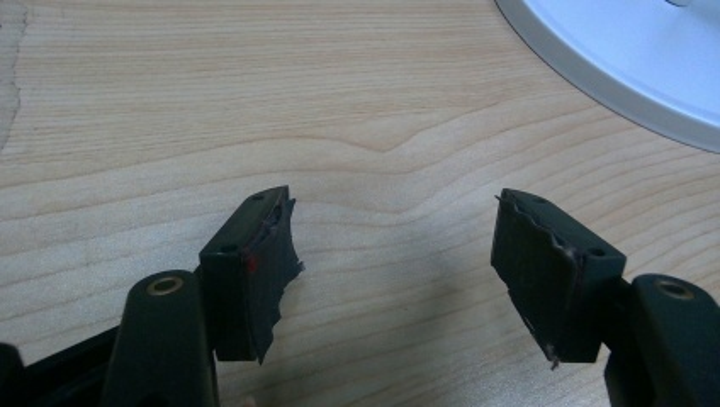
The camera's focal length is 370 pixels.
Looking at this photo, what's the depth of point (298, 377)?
It's roughly 101 millimeters from the lens.
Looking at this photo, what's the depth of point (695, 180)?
It's roughly 155 millimeters from the lens.
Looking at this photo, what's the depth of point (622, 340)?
It's roughly 65 millimeters from the lens.
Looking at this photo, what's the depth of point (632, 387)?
It's roughly 61 millimeters from the lens.
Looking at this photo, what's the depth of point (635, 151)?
It's roughly 158 millimeters from the lens.
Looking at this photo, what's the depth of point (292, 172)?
It's roughly 128 millimeters from the lens.
